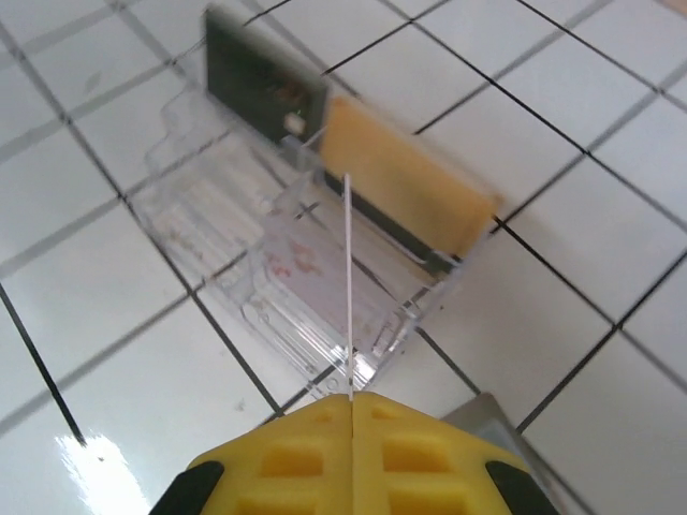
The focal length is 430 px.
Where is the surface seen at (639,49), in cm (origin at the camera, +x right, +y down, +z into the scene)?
(26.4, -18.9, 37.4)

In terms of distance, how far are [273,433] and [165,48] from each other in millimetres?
407

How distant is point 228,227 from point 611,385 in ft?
0.890

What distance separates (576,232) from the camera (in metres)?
0.302

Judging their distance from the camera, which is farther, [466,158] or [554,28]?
[554,28]

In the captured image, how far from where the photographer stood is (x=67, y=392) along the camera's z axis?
25.8 cm

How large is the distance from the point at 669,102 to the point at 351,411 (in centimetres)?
41.4

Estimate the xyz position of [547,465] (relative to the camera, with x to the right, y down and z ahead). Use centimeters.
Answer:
(11.8, 11.7, 24.1)

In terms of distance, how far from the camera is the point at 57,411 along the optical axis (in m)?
0.254

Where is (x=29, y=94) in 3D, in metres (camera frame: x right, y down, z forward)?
(-0.268, -0.143, 0.358)

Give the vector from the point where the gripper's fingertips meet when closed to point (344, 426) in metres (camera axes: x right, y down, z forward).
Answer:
(-0.002, -0.006, -0.019)

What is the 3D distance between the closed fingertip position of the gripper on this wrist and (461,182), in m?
0.118

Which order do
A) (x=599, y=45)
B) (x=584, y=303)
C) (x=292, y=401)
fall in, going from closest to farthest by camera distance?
(x=292, y=401)
(x=584, y=303)
(x=599, y=45)

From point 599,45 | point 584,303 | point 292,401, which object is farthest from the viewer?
point 599,45

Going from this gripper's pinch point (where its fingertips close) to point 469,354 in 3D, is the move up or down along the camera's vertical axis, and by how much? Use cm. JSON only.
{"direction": "down", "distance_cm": 2.4}

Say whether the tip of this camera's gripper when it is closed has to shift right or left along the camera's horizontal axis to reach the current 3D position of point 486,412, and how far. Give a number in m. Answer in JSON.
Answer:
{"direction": "right", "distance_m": 0.082}

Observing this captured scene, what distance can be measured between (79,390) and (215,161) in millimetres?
183

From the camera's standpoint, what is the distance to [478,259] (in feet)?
0.964

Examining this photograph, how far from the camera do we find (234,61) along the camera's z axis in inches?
8.88

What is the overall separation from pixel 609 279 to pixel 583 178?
0.082 metres

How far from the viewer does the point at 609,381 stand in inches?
10.22

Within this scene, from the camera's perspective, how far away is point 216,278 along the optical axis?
0.289 meters

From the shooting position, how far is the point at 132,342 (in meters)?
0.271

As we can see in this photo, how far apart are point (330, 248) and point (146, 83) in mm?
267

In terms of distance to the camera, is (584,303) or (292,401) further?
(584,303)

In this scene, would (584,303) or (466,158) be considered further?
(466,158)

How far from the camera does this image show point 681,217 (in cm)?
30.6
